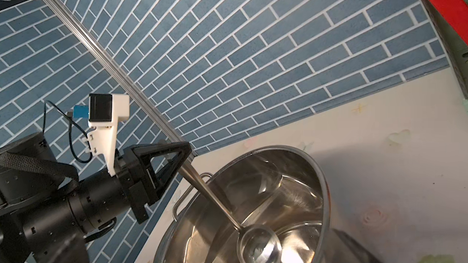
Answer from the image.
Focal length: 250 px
Input: Along the gripper's pointing direction, how far is the fingertip plane from the steel pot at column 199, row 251? A rough figure will do. Say it as you would aloud.
Output: Eight inches
Input: Does the robot need to move its hand up or down, as its camera sees things, to point at the steel pot?
Output: Down
